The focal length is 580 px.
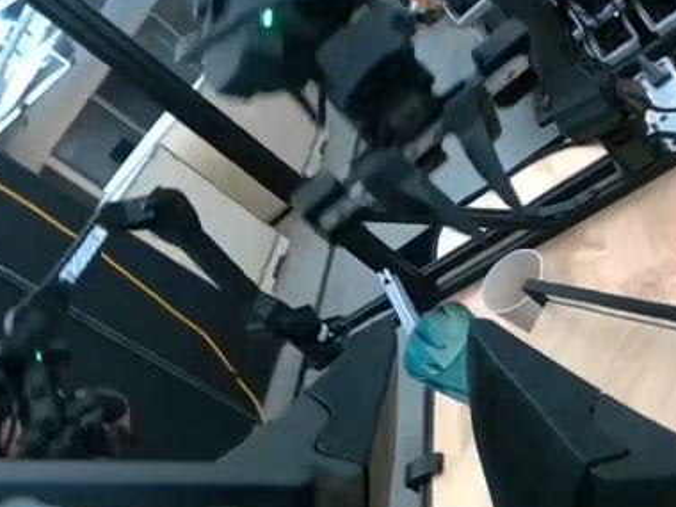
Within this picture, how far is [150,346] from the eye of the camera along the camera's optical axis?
8.526ft

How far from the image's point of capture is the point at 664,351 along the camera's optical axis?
1.259ft

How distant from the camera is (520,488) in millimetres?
77

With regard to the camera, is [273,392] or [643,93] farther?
[273,392]

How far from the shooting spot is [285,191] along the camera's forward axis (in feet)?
2.519

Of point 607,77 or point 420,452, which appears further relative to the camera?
point 420,452

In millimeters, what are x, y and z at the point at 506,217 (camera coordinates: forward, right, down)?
(766, 229, -48)

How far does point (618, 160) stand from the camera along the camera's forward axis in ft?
2.284

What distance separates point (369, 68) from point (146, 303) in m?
2.518

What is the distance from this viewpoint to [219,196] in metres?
3.678

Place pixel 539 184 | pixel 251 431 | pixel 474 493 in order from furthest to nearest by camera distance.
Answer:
1. pixel 251 431
2. pixel 539 184
3. pixel 474 493

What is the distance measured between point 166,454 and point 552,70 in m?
2.332

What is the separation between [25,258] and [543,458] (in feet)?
8.554

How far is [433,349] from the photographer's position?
1.940 feet

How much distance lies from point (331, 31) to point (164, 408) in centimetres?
242.6

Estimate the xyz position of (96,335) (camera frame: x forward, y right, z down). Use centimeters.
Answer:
(249.7, -101.5, 34.6)

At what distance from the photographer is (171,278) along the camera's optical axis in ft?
9.210

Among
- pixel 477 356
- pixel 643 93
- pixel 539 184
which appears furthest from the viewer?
pixel 539 184

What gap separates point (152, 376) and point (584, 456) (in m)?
2.694

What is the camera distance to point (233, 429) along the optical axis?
2711 millimetres

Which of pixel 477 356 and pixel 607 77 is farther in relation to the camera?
pixel 607 77

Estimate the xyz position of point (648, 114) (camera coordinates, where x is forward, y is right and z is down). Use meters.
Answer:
(0.704, 0.396, -0.177)

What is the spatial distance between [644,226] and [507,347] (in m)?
0.658
